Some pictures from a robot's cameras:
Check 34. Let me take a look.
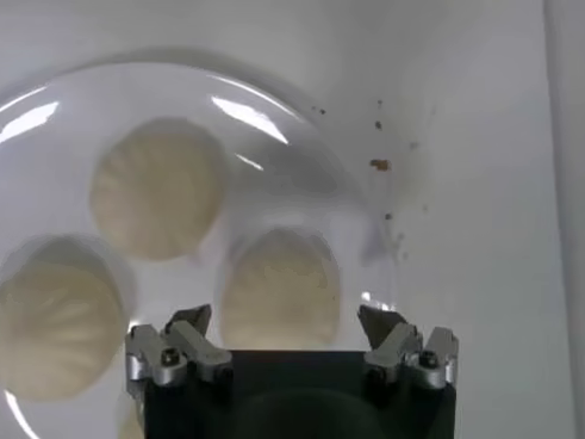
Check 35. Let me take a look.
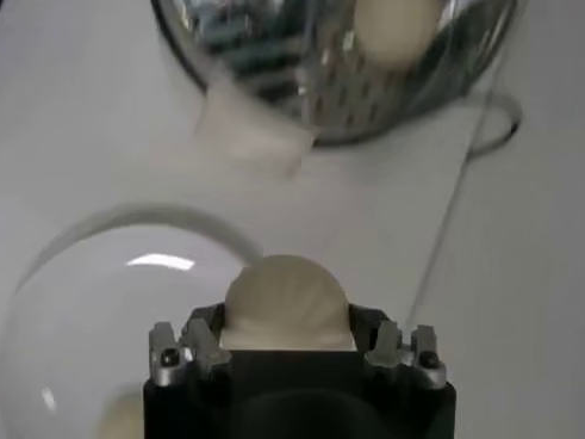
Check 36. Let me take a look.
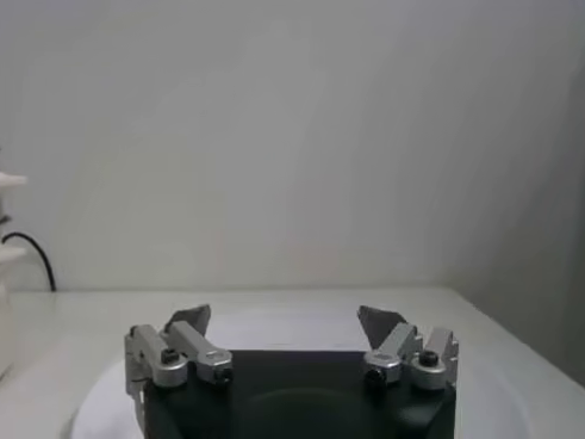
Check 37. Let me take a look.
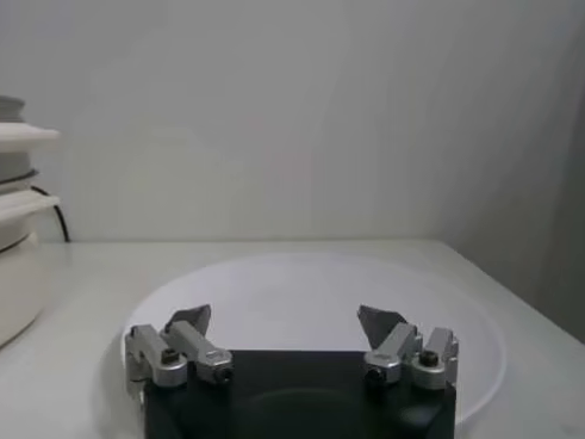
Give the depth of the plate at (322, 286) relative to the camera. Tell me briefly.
Roughly 45.4 cm.
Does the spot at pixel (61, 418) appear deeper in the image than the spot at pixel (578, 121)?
no
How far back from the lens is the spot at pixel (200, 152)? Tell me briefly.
Its depth is about 62.9 cm.
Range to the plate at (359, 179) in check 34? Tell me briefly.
Roughly 28.2 cm from the viewpoint.
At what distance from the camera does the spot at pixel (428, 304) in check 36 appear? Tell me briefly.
Roughly 55.2 cm.
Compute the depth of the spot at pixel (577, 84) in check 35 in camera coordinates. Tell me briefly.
Somewhere near 56.0 cm.
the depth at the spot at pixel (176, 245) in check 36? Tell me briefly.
The spot at pixel (176, 245) in check 36 sits about 61.6 cm away.
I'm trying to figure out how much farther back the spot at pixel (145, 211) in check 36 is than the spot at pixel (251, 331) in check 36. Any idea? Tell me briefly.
The spot at pixel (145, 211) in check 36 is 19.0 cm farther back.
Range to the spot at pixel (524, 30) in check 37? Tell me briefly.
Maybe 60.4 cm.
